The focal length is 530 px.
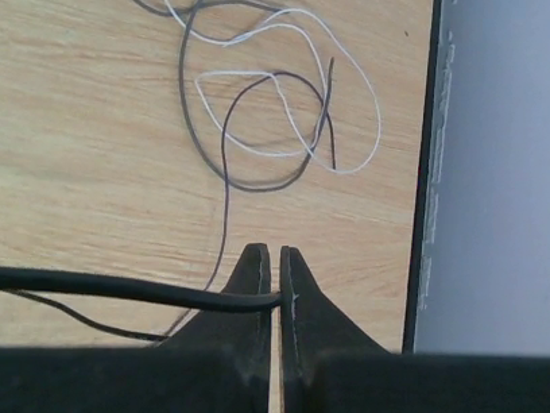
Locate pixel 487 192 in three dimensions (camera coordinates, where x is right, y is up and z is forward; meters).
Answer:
(0.202, 0.013, 0.496)

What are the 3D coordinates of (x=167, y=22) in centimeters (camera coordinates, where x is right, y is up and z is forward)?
(-6.9, 11.9, 34.1)

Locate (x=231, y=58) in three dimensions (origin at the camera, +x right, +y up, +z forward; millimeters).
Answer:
(-30, 102, 366)

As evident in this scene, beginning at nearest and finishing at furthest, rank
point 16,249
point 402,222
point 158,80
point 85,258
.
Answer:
point 16,249
point 85,258
point 158,80
point 402,222

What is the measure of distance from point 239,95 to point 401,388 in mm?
346

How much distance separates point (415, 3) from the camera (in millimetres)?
469

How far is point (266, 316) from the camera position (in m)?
0.094

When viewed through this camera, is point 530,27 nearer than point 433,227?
Yes

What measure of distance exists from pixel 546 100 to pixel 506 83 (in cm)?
4.7

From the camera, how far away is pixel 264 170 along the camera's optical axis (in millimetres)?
385

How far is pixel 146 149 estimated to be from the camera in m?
0.335

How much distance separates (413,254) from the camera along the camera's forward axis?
1.589 feet

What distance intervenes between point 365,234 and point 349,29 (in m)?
0.169

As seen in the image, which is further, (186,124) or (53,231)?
(186,124)

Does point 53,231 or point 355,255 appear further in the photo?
point 355,255

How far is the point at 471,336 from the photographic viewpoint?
1.624 feet

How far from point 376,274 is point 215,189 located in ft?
0.553

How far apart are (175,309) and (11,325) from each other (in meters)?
0.097

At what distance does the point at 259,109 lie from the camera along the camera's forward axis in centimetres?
38.0

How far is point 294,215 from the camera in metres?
0.399

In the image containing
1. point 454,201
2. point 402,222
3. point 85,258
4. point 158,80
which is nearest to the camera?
point 85,258

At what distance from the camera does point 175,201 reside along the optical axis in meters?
0.347

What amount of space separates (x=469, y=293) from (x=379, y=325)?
111 millimetres
